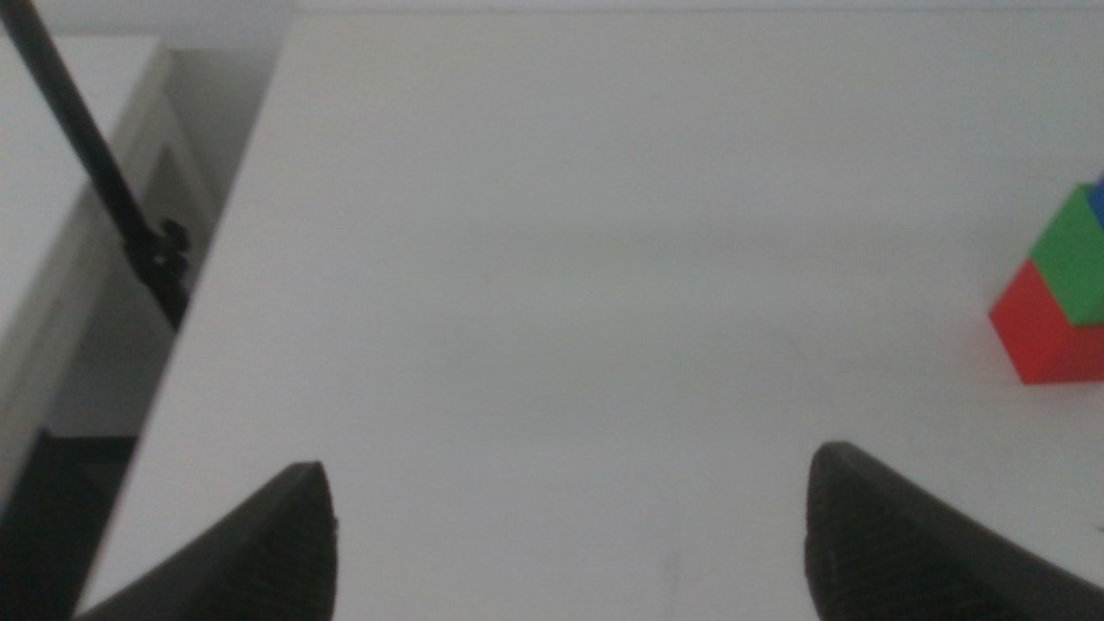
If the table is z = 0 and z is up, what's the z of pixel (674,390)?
~0.0 inches
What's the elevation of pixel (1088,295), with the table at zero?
~2.7 inches
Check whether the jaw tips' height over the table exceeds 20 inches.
no
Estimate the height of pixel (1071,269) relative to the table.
~2.7 inches
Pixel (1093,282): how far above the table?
~3.0 inches
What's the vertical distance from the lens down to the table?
~13.9 inches
